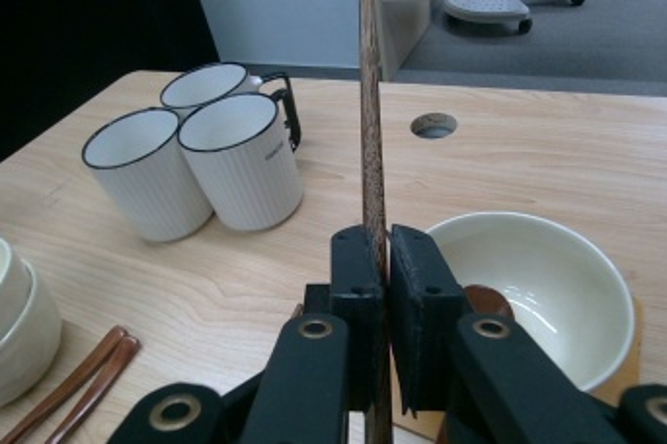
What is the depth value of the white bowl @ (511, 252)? Around 27.1 cm.
